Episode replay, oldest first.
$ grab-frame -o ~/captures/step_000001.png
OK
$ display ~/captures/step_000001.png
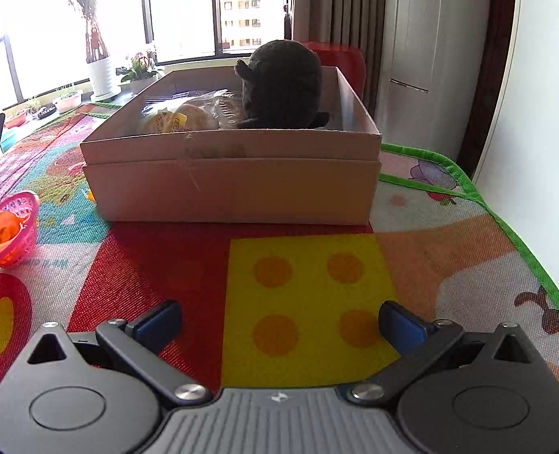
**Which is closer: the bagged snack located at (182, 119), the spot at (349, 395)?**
spot at (349, 395)

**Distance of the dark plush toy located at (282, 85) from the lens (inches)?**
8.8

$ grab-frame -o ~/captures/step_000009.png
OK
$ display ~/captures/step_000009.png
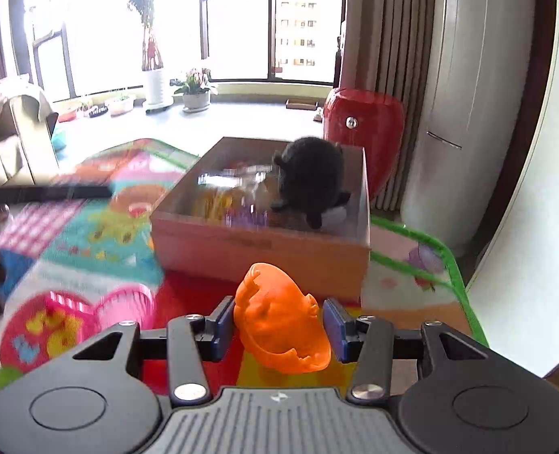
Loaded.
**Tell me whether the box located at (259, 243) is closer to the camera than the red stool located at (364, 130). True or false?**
true

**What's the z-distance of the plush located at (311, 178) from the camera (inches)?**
11.8

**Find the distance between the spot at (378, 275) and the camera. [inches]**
11.5

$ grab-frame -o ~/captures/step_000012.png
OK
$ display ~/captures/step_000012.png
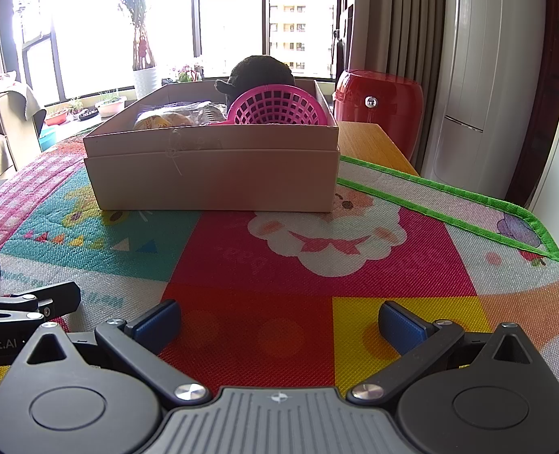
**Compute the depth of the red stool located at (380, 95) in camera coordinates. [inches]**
27.5

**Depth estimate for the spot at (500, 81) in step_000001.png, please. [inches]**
27.4

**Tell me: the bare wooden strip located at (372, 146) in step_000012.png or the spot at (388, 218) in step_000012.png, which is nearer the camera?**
spot at (388, 218) in step_000012.png

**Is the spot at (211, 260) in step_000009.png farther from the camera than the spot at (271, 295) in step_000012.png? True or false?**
true

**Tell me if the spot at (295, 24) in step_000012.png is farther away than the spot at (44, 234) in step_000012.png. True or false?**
true

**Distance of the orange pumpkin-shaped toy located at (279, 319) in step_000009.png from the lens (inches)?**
4.6

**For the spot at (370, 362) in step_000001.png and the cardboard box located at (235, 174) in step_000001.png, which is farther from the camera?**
cardboard box located at (235, 174) in step_000001.png

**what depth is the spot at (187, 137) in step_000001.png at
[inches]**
6.4

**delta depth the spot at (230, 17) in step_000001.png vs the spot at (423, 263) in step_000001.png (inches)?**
83.7

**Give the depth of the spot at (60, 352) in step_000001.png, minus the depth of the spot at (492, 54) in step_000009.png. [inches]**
-20.7

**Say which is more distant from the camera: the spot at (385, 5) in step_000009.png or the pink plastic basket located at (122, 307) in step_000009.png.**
spot at (385, 5) in step_000009.png

